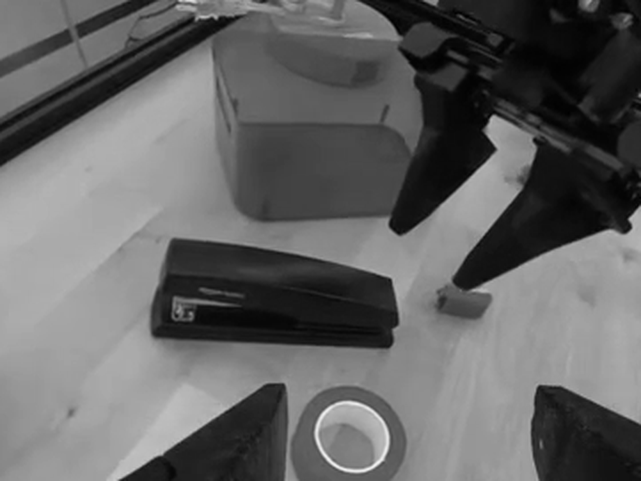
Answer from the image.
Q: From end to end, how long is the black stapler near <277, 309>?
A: 14.5 cm
